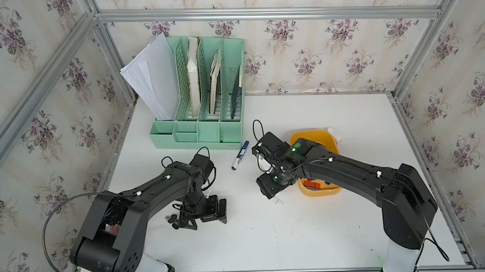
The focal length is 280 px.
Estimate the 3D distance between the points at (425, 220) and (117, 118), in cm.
111.0
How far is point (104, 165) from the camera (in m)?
1.06
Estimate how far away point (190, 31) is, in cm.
104.7
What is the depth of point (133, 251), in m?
0.45
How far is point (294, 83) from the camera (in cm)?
123.6
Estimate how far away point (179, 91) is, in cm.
108.0
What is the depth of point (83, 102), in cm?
93.3
